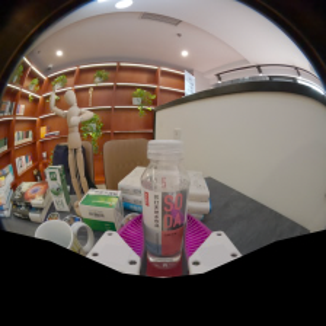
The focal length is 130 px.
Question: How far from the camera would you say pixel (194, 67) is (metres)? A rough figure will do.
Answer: About 2.09 m.

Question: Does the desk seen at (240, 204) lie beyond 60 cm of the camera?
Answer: No.

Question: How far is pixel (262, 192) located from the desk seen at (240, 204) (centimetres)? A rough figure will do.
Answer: About 10 cm.

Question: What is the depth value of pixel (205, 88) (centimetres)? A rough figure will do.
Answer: About 238 cm.

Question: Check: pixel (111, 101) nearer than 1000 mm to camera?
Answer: No.

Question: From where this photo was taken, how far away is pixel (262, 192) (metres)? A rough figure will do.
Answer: About 0.33 m.

